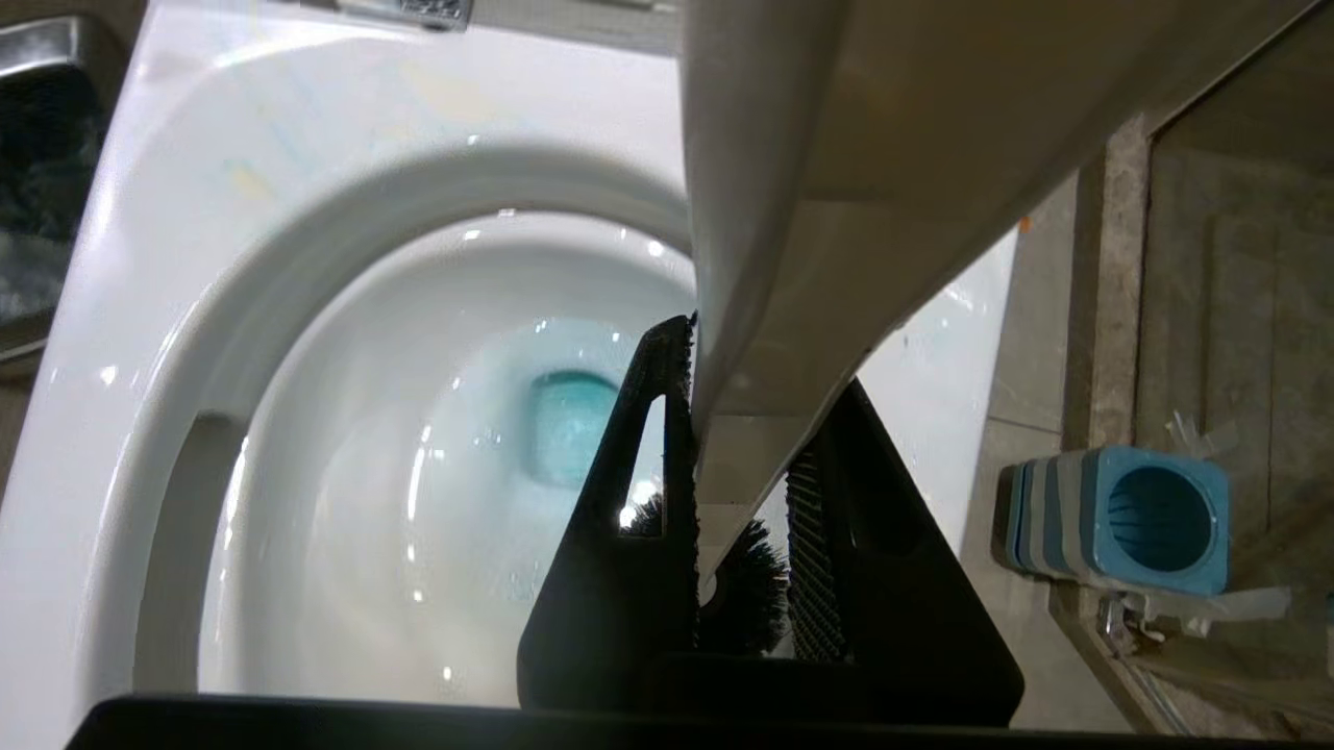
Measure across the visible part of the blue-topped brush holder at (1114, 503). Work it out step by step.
True size ≈ 10.7 cm
Edges: (1107, 587), (1119, 446)
Size in the image = √((1119 − 1107)² + (587 − 446)²) = 142 px
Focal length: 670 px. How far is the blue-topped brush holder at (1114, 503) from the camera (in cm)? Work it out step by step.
Distance = focal length × true size ÷ size in the image = 670 × 10.7 ÷ 142 = 50.5 cm
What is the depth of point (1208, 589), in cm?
48.7
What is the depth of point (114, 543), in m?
0.255
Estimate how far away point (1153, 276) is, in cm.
66.6
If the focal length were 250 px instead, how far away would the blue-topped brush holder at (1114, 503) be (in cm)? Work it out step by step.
Distance = focal length × true size ÷ size in the image = 250 × 10.7 ÷ 142 = 18.8 cm
